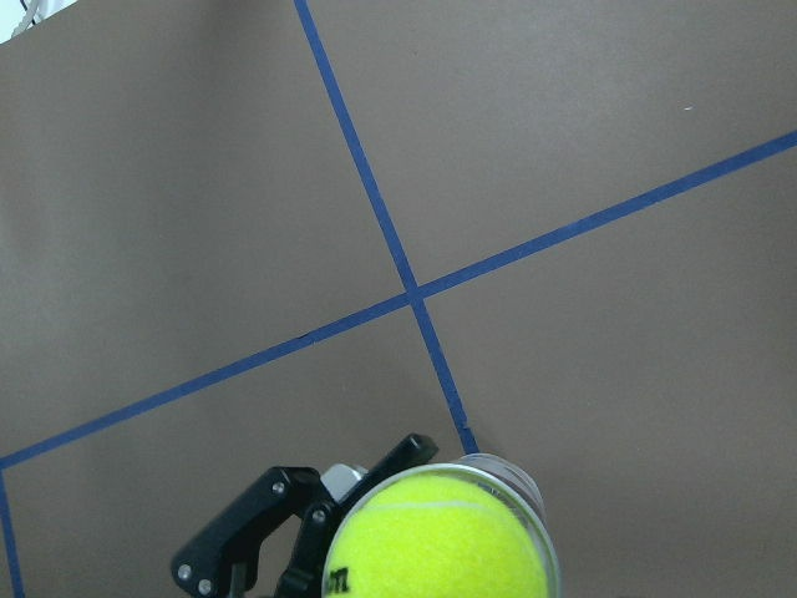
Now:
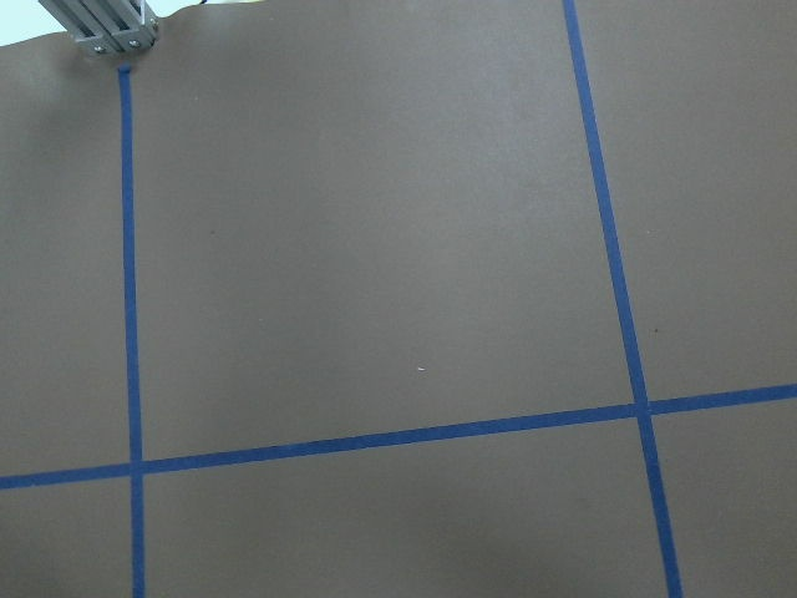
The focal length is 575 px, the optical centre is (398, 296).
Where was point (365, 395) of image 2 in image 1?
[633, 155]
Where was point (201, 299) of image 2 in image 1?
[424, 119]
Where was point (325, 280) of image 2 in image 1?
[550, 60]
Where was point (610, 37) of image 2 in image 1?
out of view
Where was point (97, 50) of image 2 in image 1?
out of view
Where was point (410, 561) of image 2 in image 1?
[740, 302]
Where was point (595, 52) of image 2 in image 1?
out of view
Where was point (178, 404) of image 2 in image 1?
[435, 224]
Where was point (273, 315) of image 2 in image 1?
[506, 110]
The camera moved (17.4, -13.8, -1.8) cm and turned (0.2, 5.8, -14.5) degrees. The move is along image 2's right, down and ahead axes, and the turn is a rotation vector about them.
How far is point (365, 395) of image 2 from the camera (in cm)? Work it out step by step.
In image 1: (633, 155)
Lens distortion: small
Without the rotation = (633, 155) rotated by (-0.2, -5.8, 14.5) degrees = (594, 216)
Parallax in x = 594 − 365 = 229 px
Pixels from centre = 594 − 398 = 196 px
Depth = (focal length × move right − pixels from centre × move ahead) / parallax = (575 × 17.4 − 196 × (-1.8)) / 229 = (10005 − (-352.8)) / 229 = 10357.8 / 229 = 45.2 cm
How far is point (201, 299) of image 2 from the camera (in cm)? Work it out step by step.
In image 1: (424, 119)
Lens distortion: small
Without the rotation = (424, 119) rotated by (-0.2, -5.8, 14.5) degrees = (409, 127)
Parallax in x = 409 − 201 = 208 px
Pixels from centre = 409 − 398 = 11 px
Depth = (focal length × move right − pixels from centre × move ahead) / parallax = (575 × 17.4 − 11 × (-1.8)) / 208 = (10005 − (-19.8)) / 208 = 10024.8 / 208 = 48.2 cm
